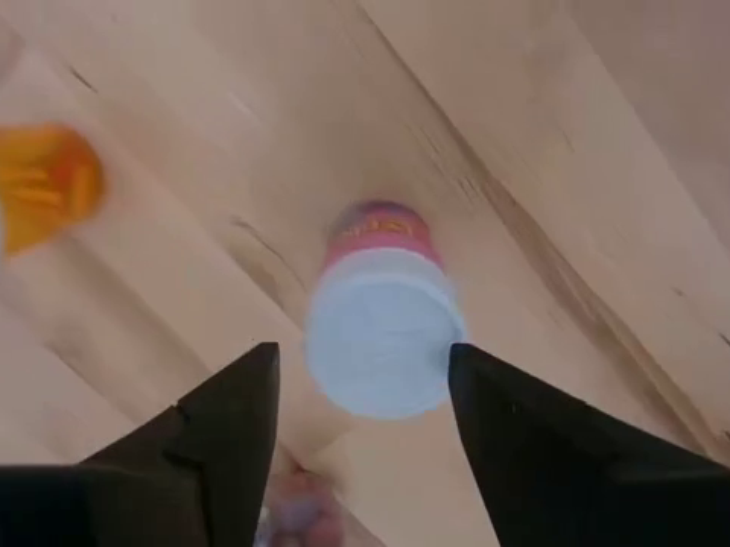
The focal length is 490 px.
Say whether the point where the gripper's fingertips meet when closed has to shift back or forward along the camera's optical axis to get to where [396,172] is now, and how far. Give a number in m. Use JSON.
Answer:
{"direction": "forward", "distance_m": 0.064}

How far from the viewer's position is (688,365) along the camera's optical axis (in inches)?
7.81

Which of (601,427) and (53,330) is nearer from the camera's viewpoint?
(601,427)

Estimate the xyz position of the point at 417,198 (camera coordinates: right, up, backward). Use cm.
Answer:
(1.8, 2.7, -17.7)

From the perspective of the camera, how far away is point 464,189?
0.176 meters

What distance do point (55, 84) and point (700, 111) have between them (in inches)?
8.53

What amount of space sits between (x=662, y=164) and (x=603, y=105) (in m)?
0.029

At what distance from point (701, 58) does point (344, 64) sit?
112mm

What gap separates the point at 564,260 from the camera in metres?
0.184

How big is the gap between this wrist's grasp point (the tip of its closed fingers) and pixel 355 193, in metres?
0.082

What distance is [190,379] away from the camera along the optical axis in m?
0.202

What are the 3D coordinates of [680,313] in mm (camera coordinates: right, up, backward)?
(116, -15, -191)

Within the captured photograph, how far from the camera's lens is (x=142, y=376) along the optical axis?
0.202m

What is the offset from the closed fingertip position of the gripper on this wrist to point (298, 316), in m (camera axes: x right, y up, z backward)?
(-0.027, 0.002, -0.083)

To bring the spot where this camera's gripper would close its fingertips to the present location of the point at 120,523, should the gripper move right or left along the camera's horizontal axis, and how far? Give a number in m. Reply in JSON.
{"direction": "left", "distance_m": 0.020}

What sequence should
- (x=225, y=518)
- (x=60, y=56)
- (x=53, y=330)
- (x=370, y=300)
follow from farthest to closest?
(x=53, y=330), (x=60, y=56), (x=370, y=300), (x=225, y=518)

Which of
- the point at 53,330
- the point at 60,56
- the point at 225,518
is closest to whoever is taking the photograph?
the point at 225,518

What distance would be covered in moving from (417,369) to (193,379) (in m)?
0.126

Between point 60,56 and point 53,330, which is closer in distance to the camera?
point 60,56

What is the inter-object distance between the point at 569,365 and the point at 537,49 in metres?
0.116

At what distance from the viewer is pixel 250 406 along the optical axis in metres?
0.075

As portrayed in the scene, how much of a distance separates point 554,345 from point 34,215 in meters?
0.185

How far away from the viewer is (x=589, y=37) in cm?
16.0

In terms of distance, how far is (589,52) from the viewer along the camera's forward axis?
16.1cm

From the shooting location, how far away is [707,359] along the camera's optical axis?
197 millimetres

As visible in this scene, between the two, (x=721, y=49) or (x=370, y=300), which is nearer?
(x=370, y=300)

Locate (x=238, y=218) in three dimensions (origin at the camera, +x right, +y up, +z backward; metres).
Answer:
(-0.047, 0.021, -0.179)
